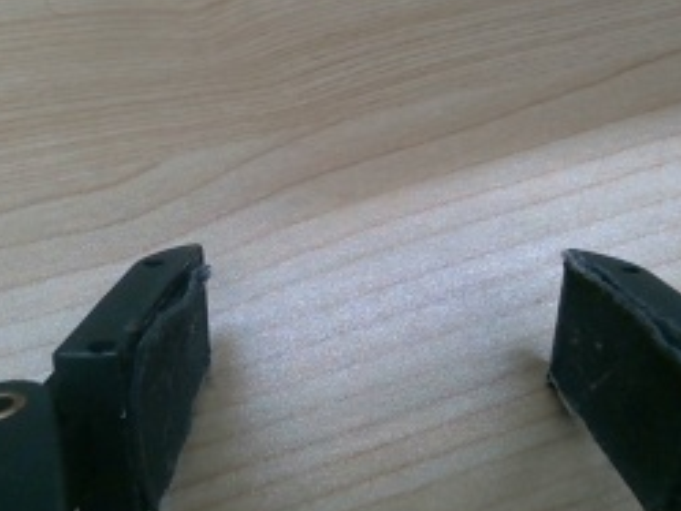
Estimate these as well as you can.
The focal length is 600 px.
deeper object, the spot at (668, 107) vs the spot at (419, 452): The spot at (668, 107)
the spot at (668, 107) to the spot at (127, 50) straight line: 5.2 inches
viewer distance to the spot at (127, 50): 5.7 inches
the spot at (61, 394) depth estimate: 2.6 inches
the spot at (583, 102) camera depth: 5.5 inches
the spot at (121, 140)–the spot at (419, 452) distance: 3.6 inches
